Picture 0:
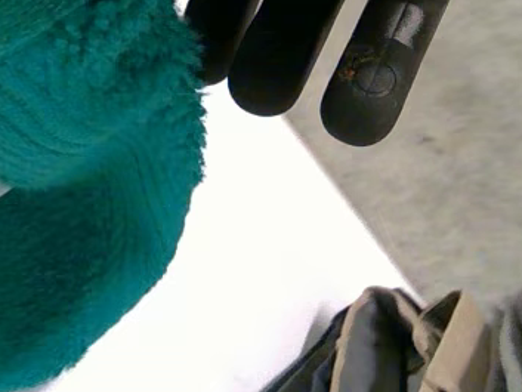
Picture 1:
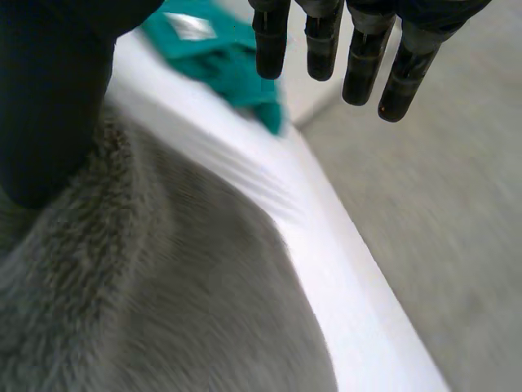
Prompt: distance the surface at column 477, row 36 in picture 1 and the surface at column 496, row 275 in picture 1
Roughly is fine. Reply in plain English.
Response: It comes to 506 mm.

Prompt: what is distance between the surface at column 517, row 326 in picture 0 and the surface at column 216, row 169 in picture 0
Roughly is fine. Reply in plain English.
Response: ~214 mm

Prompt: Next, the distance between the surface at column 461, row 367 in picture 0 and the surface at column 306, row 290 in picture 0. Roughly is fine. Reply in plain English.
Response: About 152 mm.

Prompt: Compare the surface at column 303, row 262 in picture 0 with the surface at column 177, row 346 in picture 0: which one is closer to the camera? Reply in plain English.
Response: Closer: the surface at column 177, row 346 in picture 0

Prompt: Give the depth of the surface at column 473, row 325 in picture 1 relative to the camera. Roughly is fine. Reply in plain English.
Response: It's 533 mm away.

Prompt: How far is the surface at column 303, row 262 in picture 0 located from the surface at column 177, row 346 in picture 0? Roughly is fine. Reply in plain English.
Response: Close to 196 mm.

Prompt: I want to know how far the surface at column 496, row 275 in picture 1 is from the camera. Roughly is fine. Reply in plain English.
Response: It's 535 mm away.

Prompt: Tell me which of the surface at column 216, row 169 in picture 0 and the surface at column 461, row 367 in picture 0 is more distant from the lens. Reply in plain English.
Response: The surface at column 216, row 169 in picture 0.

